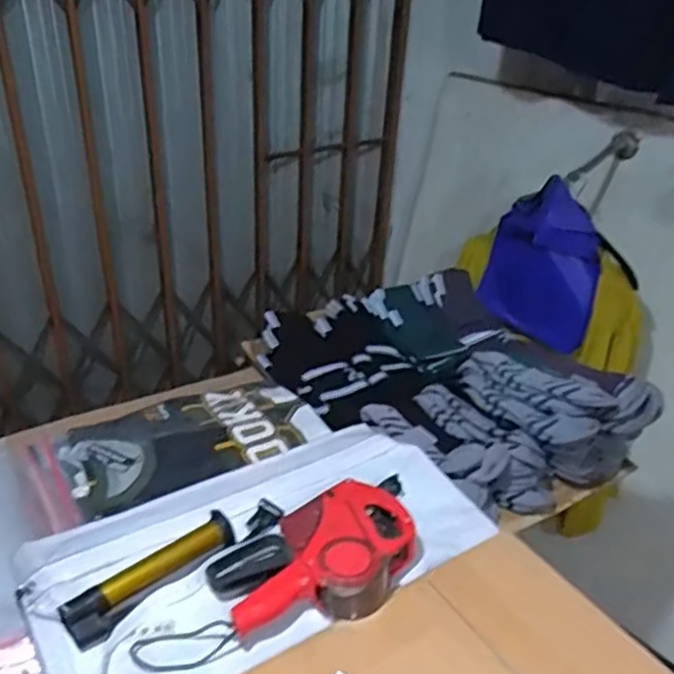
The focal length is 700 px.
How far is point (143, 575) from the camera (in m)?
0.702
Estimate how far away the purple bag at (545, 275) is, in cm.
145.6
